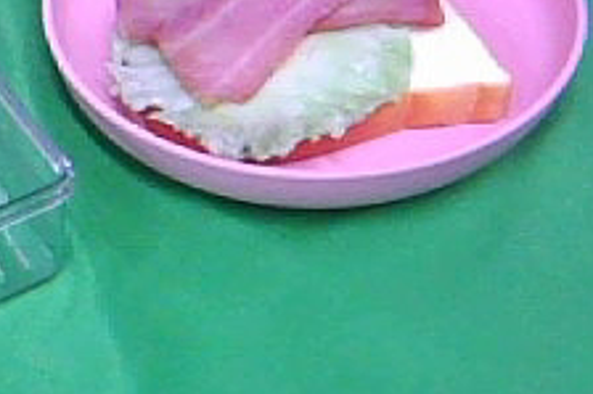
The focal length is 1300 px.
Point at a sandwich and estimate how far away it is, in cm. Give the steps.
Pixel: (303, 48)
Endpoints: (112, 74), (453, 7)
Apparent size = sqrt((453 - 112)^2 + (74 - 7)^2) = 348 px
Real size ≈ 13.9 cm
Distance = focal length * real size / apparent size = 1300 * 13.9 / 348 = 51.9 cm
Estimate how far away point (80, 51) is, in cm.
51.5
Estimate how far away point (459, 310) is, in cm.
44.7
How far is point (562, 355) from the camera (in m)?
0.433
